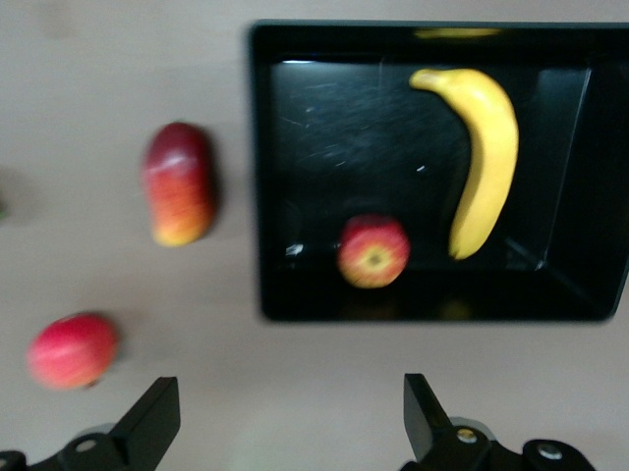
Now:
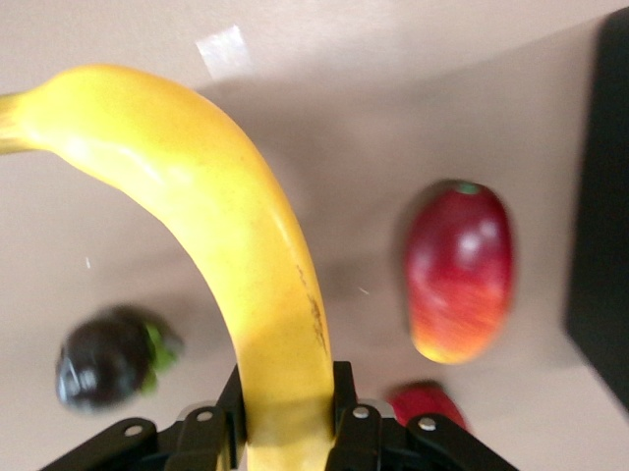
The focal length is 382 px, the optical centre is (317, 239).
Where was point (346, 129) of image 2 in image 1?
[126, 79]
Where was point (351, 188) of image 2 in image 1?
[129, 118]
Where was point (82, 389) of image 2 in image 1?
out of view
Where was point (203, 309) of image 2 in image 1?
[27, 184]
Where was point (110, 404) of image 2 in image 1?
out of view
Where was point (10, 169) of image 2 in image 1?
out of view
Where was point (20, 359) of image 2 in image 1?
out of view
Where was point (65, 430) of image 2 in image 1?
out of view
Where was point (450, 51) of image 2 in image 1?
[188, 46]
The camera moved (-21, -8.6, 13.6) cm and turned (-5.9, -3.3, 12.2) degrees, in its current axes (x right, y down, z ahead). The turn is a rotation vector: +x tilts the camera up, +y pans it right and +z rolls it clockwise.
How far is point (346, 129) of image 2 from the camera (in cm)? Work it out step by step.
Match in image 1: (126, 79)
Lens distortion: small
With the camera's turn undone = (126, 79) rotated by (5.9, 3.3, -12.2) degrees = (111, 80)
Shift in x = 111 - 346 = -235 px
Pixels from centre = 111 - 317 = -206 px
Depth = (focal length · move right - pixels from centre · move ahead) / shift = (382 · (-21) - (-206) · 13.6) / (-235) = (-8022 - (-2801.6)) / (-235) = -5220.4 / (-235) = 22.2 cm
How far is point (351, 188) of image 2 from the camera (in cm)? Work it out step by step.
Match in image 1: (129, 118)
Lens distortion: small
With the camera's turn undone = (129, 118) rotated by (5.9, 3.3, -12.2) degrees = (125, 119)
Shift in x = 125 - 351 = -226 px
Pixels from centre = 125 - 317 = -192 px
Depth = (focal length · move right - pixels from centre · move ahead) / shift = (382 · (-21) - (-192) · 13.6) / (-226) = (-8022 - (-2611.2)) / (-226) = -5410.8 / (-226) = 23.9 cm
